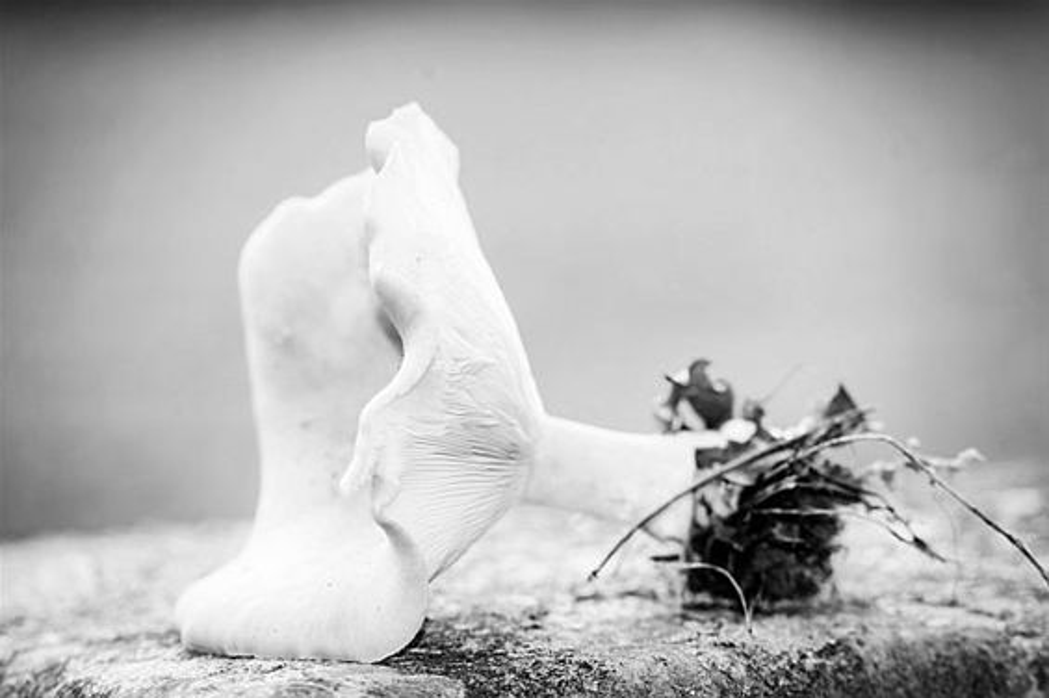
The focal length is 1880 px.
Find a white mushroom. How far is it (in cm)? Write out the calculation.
Location: (411, 427)
Edges: (349, 656), (439, 132)
Span in pixels = sqrt((439 - 349)**2 + (656 - 132)**2) = 532 px
Physical span ~ 8.2 cm
Depth = focal length * physical span / span in pixels = 1880 * 8.2 / 532 = 29.0 cm
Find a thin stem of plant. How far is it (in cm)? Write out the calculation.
Location: (695, 489)
Edges: (587, 578), (810, 433)
Span in pixels = sqrt((810 - 587)**2 + (578 - 433)**2) = 266 px
Physical span ~ 4.3 cm
Depth = focal length * physical span / span in pixels = 1880 * 4.3 / 266 = 30.4 cm
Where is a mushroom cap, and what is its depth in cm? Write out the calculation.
Location: (307, 455)
Edges: (307, 656), (318, 195)
Span in pixels = sqrt((318 - 307)**2 + (656 - 195)**2) = 461 px
Physical span ~ 7.6 cm
Depth = focal length * physical span / span in pixels = 1880 * 7.6 / 461 = 31.0 cm
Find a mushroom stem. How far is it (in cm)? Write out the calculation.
Location: (611, 468)
Edges: (531, 472), (723, 444)
Span in pixels = sqrt((723 - 531)**2 + (472 - 444)**2) = 194 px
Physical span ~ 3.2 cm
Depth = focal length * physical span / span in pixels = 1880 * 3.2 / 194 = 31.0 cm
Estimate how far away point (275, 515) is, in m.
0.31
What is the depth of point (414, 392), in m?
0.27
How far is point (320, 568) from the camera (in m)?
0.29
